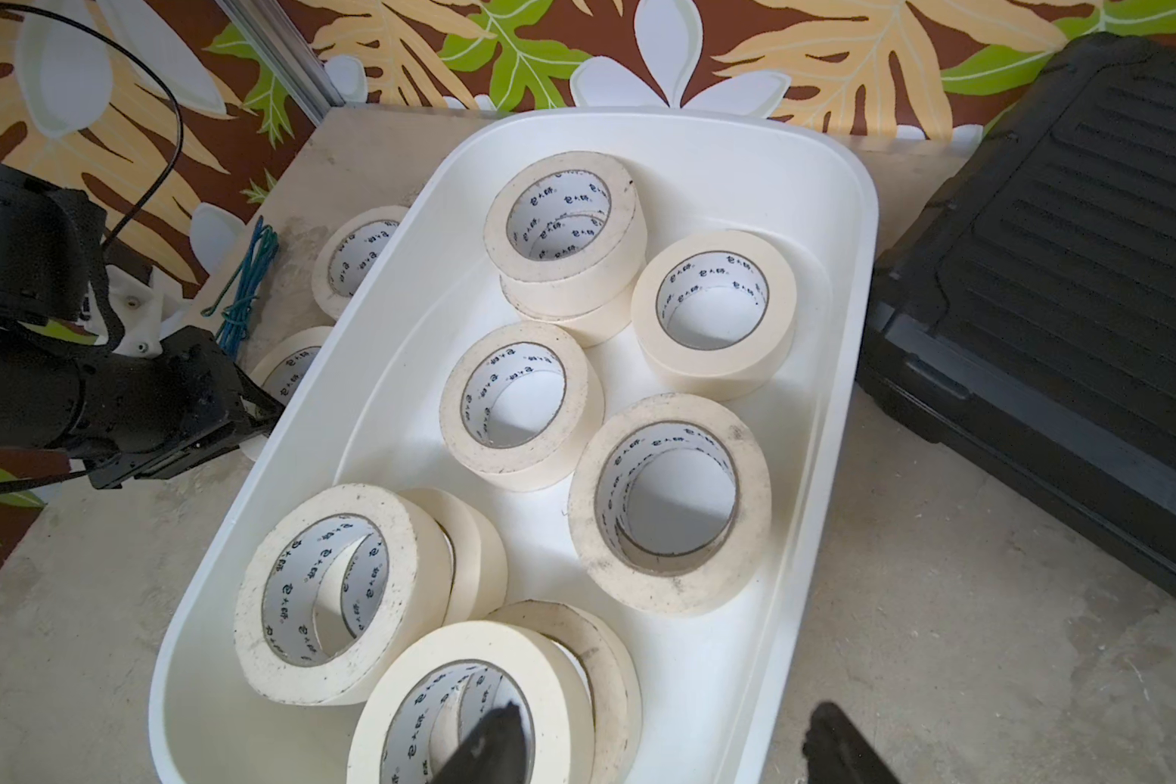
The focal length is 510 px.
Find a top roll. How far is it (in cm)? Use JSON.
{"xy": [567, 219], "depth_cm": 41.9}
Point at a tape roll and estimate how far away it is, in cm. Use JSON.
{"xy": [714, 301], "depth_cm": 40.5}
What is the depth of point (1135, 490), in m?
0.24
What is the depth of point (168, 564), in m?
0.41
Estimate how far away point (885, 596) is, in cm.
30.6
